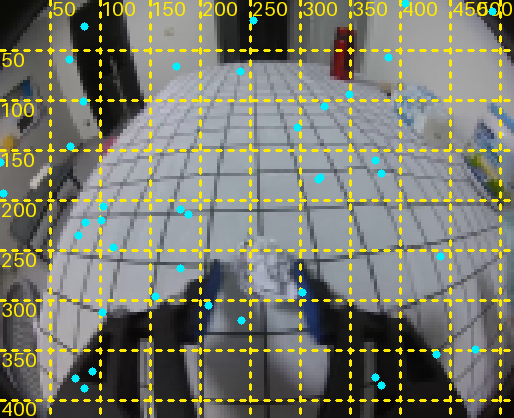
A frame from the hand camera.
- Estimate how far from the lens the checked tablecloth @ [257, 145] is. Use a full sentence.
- The camera is separated from the checked tablecloth @ [257, 145] by 21.4 centimetres.
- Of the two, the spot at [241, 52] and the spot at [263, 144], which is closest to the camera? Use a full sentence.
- For the spot at [241, 52] versus the spot at [263, 144], closer to the camera is the spot at [263, 144].
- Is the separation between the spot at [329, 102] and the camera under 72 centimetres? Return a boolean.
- True
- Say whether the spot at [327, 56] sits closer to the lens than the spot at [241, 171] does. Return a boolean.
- False
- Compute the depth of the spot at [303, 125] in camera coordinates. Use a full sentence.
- In this image, the depth of the spot at [303, 125] is roughly 24.2 centimetres.
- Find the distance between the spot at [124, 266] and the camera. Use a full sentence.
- The depth at the spot at [124, 266] is 12.6 centimetres.
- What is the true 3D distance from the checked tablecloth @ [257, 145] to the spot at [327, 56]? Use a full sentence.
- A string stretched from the checked tablecloth @ [257, 145] to the spot at [327, 56] would measure 183.0 centimetres.
